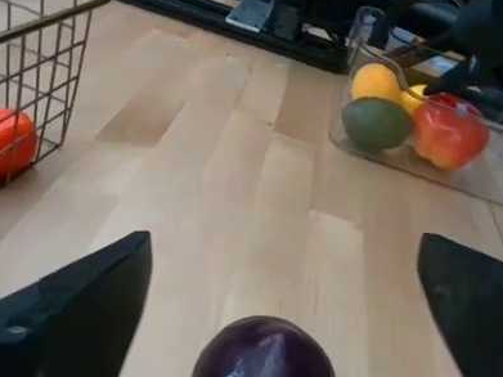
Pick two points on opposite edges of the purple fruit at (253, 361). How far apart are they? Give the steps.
Actual span: about 6.5 cm
Edge pixels: (196, 361), (329, 361)
Span in the image = 329 - 196 = 133 px
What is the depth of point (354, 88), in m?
0.438
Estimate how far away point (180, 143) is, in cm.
38.4
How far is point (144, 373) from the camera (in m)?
0.221
